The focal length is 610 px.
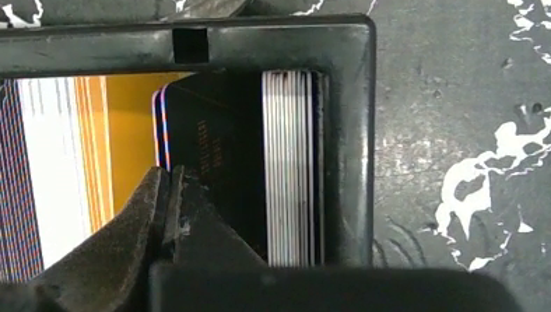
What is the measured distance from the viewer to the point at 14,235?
0.536ft

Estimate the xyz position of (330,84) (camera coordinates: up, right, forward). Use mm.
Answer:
(13, 10, 115)

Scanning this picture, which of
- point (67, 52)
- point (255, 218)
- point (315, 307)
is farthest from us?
point (255, 218)

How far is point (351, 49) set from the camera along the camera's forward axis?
4.43 inches

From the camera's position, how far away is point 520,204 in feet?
0.680

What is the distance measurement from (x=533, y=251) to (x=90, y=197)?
0.145 m

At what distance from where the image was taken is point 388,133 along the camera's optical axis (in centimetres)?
20.0

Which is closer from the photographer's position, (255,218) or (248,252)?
(248,252)

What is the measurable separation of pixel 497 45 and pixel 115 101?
11.7cm

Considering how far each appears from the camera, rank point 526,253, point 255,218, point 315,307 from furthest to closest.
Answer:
1. point 526,253
2. point 255,218
3. point 315,307

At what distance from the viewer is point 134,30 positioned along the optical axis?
114mm

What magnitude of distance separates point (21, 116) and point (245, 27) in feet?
0.234

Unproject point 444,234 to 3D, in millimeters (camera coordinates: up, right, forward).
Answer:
(-25, 55, 211)

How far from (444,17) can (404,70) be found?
0.020 meters

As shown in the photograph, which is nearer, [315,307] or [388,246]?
[315,307]

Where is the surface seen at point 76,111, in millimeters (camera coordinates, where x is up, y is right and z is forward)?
(11, -50, 148)

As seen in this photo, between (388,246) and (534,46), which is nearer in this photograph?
(534,46)

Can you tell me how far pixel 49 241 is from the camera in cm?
16.3

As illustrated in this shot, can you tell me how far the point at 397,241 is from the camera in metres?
0.212

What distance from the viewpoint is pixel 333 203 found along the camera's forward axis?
0.404 feet

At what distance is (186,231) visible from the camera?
0.322 feet

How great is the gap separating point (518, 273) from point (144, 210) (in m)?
0.151
